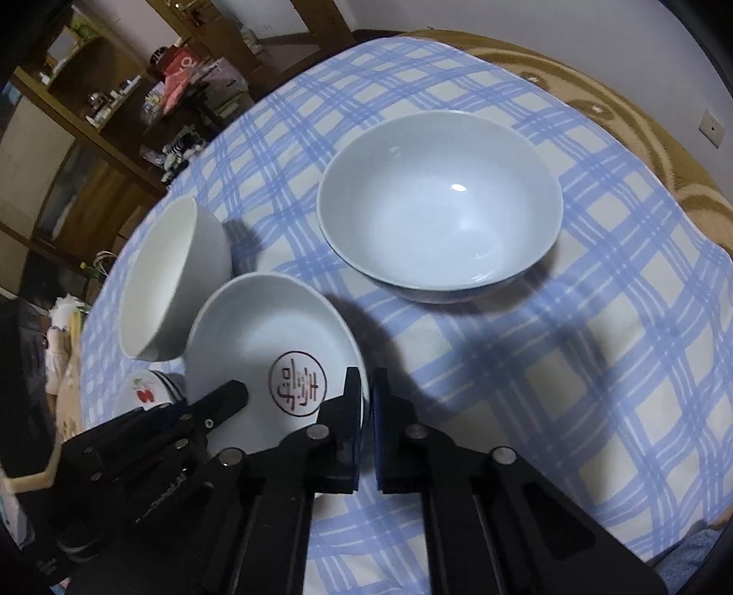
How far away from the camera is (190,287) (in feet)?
0.483

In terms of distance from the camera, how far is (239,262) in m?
0.209

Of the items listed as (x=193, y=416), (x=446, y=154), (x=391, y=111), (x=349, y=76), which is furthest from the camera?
(x=349, y=76)

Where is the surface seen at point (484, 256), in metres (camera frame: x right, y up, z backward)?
(0.064, 0.025, -0.142)

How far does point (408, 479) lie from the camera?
0.064 m

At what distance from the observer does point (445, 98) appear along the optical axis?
18.7cm

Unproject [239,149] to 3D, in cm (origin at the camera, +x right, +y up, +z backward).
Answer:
(-15.7, 19.0, -28.8)

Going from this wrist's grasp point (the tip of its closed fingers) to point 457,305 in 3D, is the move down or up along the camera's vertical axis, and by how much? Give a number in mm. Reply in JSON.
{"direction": "up", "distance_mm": 35}

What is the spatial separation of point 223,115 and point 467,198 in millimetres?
1533

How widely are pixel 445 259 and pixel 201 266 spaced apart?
5.76 inches

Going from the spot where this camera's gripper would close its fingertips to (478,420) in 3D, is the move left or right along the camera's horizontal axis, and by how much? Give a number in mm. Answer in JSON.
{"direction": "right", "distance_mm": 50}

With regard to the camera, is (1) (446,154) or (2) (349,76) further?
(2) (349,76)

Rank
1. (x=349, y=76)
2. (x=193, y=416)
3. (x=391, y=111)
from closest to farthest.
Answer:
(x=193, y=416) → (x=391, y=111) → (x=349, y=76)

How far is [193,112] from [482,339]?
169.9 cm

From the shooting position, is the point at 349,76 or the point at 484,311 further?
the point at 349,76

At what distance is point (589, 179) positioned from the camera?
0.412ft

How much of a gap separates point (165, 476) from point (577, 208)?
0.237 meters

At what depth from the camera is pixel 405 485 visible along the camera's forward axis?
6.5 centimetres

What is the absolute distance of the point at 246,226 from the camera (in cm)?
22.4

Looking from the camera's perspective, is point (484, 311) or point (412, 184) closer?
point (484, 311)

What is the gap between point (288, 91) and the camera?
0.296 m

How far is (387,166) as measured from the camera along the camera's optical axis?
5.88 inches

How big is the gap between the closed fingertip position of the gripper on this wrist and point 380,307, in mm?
40

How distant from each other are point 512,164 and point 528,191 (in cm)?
1.8

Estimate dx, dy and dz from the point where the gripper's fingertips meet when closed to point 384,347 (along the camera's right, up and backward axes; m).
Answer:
(0.008, 0.014, -0.012)

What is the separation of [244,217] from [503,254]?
0.214 m

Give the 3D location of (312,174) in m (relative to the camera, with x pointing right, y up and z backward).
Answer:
(-0.044, 0.106, -0.213)
